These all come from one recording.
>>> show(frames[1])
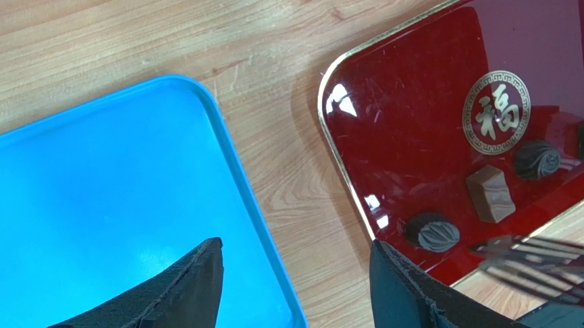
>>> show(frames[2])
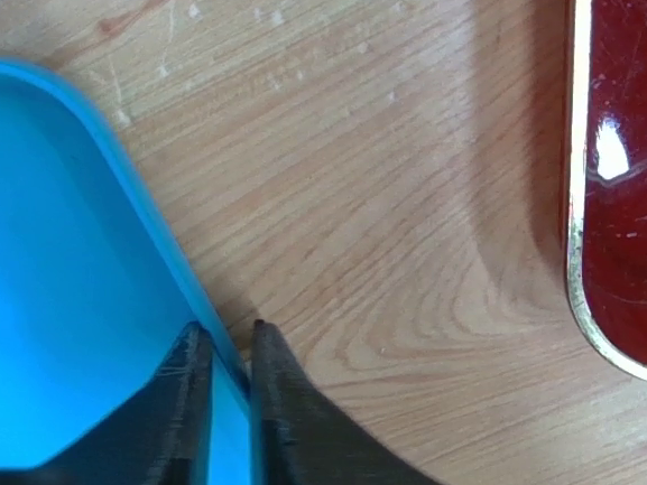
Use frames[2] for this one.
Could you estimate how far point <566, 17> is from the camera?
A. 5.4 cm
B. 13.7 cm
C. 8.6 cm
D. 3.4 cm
B.
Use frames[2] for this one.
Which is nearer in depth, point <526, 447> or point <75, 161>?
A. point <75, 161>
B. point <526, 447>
A.
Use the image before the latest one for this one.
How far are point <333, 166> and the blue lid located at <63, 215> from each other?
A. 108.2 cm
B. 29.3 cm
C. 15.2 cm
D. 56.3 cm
C.
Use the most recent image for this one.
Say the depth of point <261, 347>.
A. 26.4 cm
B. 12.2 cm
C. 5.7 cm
B.
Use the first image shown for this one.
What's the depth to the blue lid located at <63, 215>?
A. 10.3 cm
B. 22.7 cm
B.
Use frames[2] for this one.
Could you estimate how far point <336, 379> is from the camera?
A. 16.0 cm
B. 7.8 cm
A.
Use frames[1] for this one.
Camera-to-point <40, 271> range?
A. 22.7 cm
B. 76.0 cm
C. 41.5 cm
A.
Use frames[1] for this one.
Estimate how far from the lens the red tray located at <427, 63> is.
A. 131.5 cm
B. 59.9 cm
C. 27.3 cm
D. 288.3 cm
C.
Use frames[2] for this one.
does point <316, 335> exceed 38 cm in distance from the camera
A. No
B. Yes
A.
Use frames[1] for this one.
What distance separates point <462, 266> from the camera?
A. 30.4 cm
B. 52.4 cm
A.
